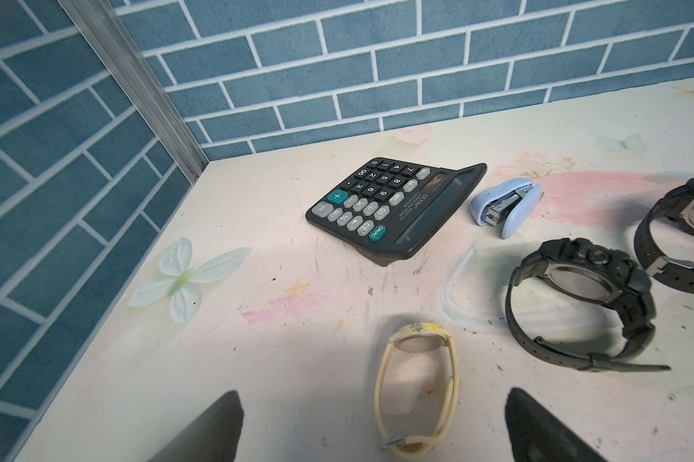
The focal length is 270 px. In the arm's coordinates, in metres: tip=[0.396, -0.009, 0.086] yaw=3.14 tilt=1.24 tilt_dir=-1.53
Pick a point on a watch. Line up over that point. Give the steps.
Watch: pixel (597, 275)
Going straight down, the gripper lands at: (390, 435)
Error right in the picture ≈ 0.126 m
Error up in the picture ≈ 0.062 m
Picture right, in the arm's axes = (cos(yaw), sin(yaw)) = (cos(3.14), sin(3.14)) = (-1.000, 0.002)
Picture up, in the arm's axes = (-sin(yaw), cos(yaw)) = (-0.002, -1.000)
Move = error right · picture right + error up · picture up = 0.126 · (-1.000, 0.002) + 0.062 · (-0.002, -1.000) = (-0.126, -0.062) m
Goal = tip + move = (0.396, -0.009) + (-0.126, -0.062) = (0.270, -0.071) m
Length of the move = √((-0.126)² + (-0.062)²) = 0.140 m
Lined up before moving (within 0.02 m)? 0.140 ≥ 0.02, so no
